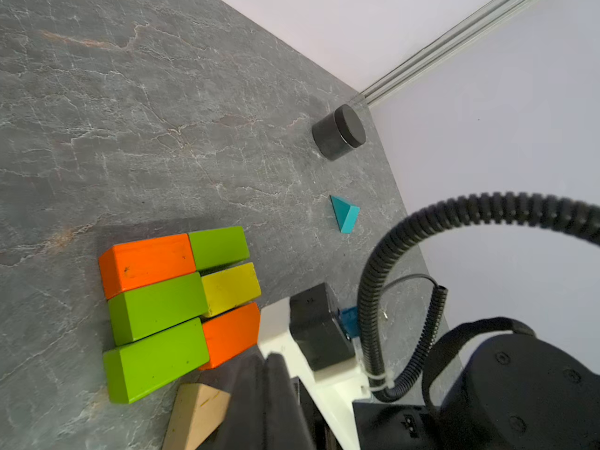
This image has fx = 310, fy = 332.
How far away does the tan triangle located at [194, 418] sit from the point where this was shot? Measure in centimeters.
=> 20.5 cm.
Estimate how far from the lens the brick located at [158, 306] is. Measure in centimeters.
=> 21.5 cm.
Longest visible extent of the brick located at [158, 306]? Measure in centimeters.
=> 6.7 cm.
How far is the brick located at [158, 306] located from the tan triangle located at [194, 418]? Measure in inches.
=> 2.8 in.
